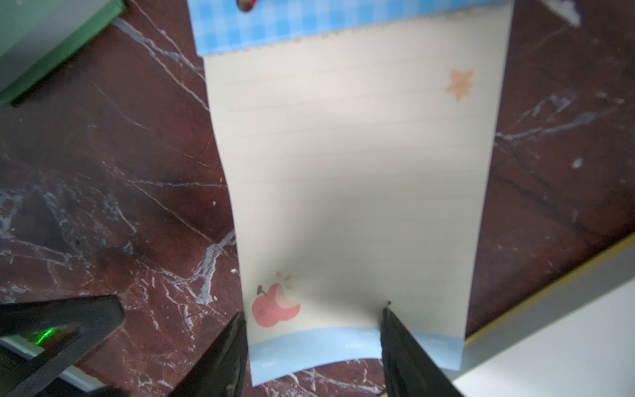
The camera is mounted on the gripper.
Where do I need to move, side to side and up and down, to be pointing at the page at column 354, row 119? 1.4 cm right and 7.5 cm up.
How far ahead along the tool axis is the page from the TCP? ~1.7 cm.
